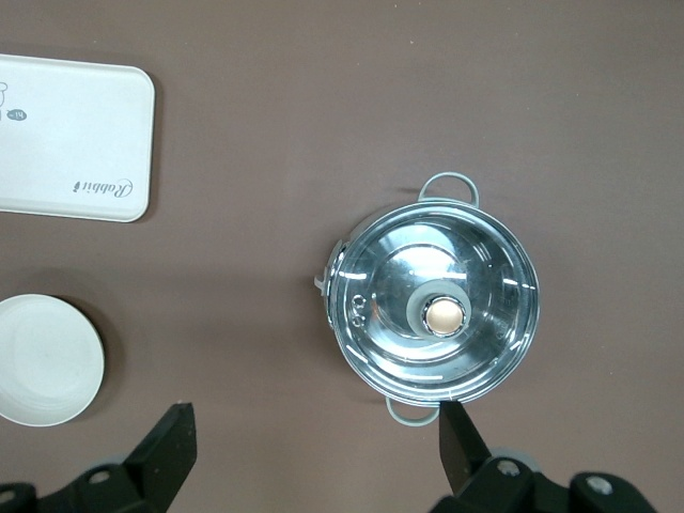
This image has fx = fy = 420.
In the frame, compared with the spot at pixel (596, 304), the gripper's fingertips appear lower.
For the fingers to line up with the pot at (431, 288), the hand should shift 11cm to the right.
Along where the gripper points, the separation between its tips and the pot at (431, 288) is 28cm.
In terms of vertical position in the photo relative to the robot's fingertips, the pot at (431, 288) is further up.
